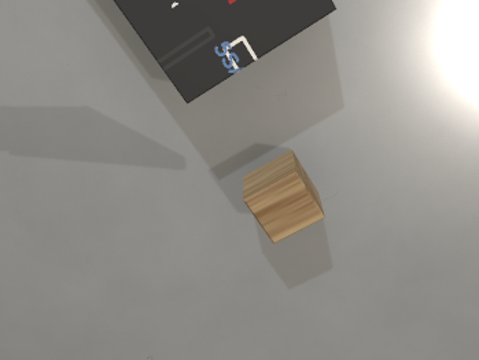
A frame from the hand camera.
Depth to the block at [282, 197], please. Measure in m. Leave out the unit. 0.213
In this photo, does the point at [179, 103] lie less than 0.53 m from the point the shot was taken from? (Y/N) Y.
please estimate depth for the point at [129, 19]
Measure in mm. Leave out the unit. 181
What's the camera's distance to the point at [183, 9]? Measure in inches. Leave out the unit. 7.0
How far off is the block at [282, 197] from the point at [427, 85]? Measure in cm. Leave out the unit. 8.5
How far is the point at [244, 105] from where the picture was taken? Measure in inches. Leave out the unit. 8.8
